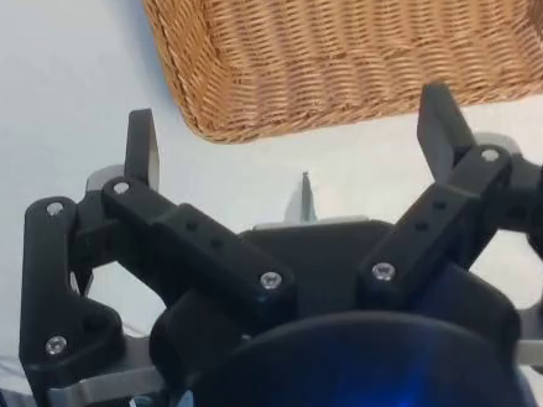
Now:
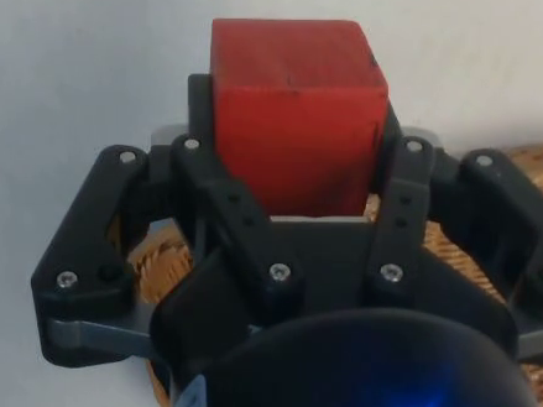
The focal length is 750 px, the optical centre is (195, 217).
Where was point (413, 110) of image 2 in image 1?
out of view
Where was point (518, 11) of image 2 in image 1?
out of view
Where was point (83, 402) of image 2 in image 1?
[114, 119]
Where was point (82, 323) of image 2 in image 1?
moved
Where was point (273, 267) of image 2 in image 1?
moved
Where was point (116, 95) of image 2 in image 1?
out of view
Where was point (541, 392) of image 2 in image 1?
[500, 80]
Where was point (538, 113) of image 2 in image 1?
out of view
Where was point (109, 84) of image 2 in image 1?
out of view
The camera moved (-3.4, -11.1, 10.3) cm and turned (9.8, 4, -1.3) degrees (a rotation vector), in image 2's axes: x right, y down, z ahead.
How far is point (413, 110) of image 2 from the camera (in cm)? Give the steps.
In image 1: out of view, so can't triangulate
Depth ≈ 41.5 cm
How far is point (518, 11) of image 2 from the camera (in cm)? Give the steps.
In image 1: out of view, so can't triangulate
Depth ≈ 38.2 cm
